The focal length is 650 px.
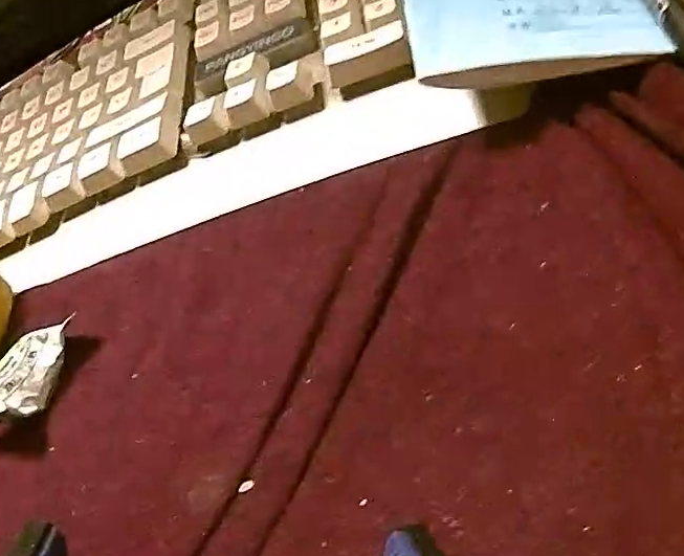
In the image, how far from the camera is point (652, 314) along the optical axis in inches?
5.48

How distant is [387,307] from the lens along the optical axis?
177 millimetres

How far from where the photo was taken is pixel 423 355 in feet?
0.52

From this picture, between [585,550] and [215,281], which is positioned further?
[215,281]

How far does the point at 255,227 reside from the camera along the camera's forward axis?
226 mm

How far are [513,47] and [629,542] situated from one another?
141 mm

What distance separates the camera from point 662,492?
112mm

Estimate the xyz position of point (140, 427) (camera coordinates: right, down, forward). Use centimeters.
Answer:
(-6.0, 4.5, 18.4)

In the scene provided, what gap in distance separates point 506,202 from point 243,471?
0.10 meters

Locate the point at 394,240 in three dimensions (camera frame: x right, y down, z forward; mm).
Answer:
(16, -11, 191)

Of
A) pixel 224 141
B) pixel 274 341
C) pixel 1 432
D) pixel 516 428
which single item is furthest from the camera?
pixel 224 141

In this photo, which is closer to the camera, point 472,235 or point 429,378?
point 429,378

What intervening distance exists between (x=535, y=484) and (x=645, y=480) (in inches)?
0.93

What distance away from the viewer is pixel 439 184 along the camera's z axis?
200 millimetres

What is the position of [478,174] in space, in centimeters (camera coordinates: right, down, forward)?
(4.2, -3.2, 19.5)

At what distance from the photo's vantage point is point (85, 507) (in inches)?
6.71

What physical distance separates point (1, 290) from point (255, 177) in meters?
0.13

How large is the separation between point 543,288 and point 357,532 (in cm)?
7.4

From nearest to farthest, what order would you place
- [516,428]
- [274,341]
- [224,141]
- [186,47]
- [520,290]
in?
[516,428] → [520,290] → [274,341] → [224,141] → [186,47]

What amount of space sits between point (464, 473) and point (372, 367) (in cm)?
4.0

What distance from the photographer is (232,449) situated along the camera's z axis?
0.537ft

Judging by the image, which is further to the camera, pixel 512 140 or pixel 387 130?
pixel 387 130

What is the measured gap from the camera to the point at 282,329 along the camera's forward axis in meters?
0.19
